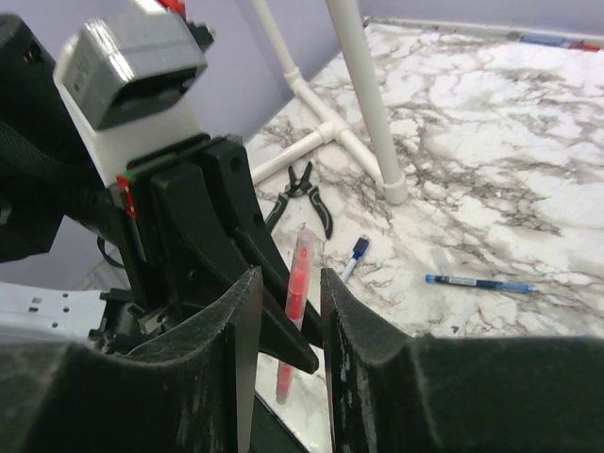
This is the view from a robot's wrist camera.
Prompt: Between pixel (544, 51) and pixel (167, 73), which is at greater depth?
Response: pixel (544, 51)

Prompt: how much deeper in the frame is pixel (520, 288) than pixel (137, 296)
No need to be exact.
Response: approximately 21 centimeters

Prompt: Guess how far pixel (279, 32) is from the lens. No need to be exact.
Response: approximately 74 centimeters

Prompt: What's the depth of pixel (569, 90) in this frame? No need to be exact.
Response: approximately 54 centimeters

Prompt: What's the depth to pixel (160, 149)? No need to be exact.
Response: approximately 17 centimeters

